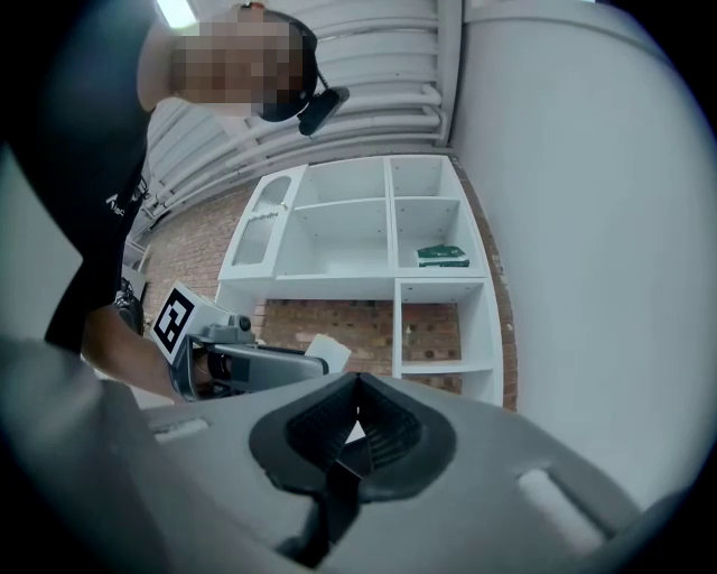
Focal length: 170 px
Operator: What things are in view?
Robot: A white cabinet with shelves, a brick wall, a person in a dark shirt, a gripper with black jaws, a handheld device with a black and white marker, and a green item on a shelf.
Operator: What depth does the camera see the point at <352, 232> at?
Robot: Depth: 835 mm.
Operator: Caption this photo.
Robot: Gripper view of a white cabinet and a person
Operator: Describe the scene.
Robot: A wide fisheye view looks past a grey gripper with black jaws towards a white shelving cabinet against a brick wall. On the left, a person in a dark shirt and black headgear has a hand in a grey device bearing a black and white square marker. The cabinet is mostly empty, with a green item on one shelf, and a plain pale surface fills the right side.
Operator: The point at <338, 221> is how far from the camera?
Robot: The depth is 765 mm.
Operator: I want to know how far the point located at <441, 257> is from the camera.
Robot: Somewhere near 518 mm.
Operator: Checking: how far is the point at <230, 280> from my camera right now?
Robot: It's 609 mm away.
